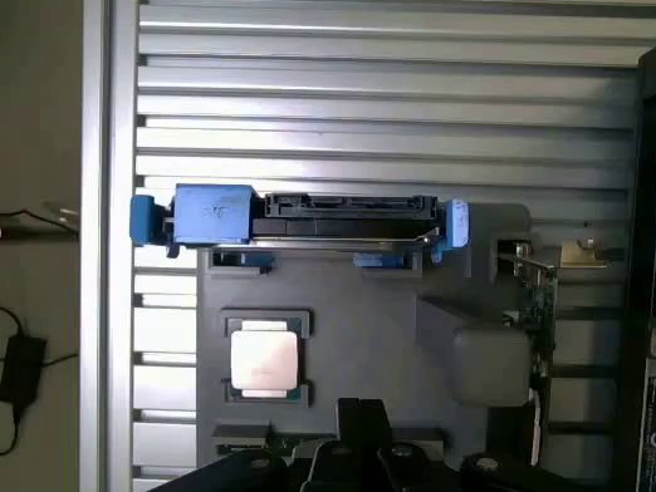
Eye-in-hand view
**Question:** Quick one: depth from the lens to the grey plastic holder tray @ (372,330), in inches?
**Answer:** 12.6 inches.

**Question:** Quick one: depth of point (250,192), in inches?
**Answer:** 6.7 inches.

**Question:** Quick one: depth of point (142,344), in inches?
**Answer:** 13.0 inches.

